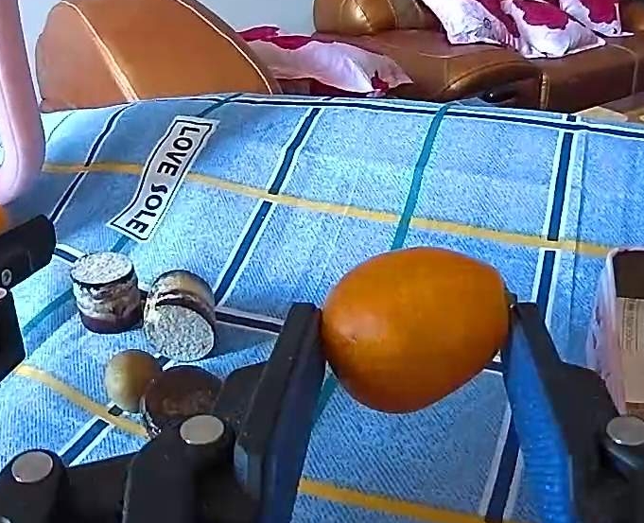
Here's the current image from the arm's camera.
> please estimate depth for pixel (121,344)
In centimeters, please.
It's about 27.0 centimeters away.
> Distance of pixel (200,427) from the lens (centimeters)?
Roughly 8.3 centimeters.
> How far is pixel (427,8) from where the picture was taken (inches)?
Its depth is about 84.2 inches.
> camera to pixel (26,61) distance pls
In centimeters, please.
The camera is 28.0 centimeters from pixel (26,61).
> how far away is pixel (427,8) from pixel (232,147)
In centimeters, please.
206.7 centimeters or so.
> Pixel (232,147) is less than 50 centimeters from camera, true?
yes
